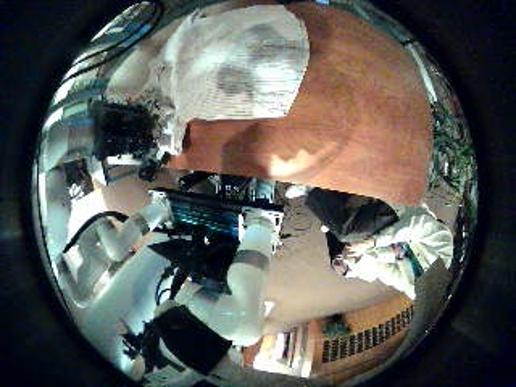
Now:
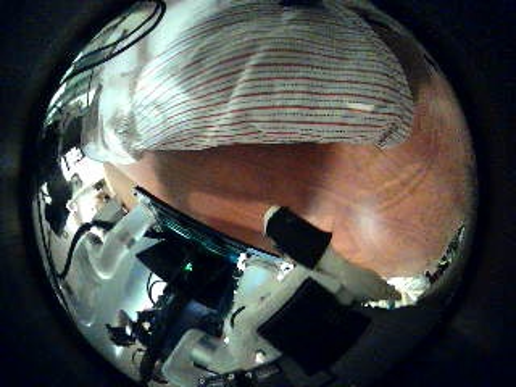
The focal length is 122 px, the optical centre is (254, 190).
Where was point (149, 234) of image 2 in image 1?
[161, 230]
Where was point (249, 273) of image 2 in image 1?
[248, 230]
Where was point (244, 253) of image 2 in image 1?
[241, 214]
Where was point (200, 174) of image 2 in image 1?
[210, 136]
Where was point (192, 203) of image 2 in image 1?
[204, 157]
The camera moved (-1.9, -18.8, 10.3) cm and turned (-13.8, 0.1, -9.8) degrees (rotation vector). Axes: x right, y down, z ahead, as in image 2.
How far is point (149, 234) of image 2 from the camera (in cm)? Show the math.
Same point in image 1: (161, 230)
Lens distortion: too large to triangulate
Estimated depth ~ 37.9 cm
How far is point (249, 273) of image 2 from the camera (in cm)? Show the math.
Same point in image 1: (248, 230)
Lens distortion: too large to triangulate
Estimated depth ~ 27.8 cm
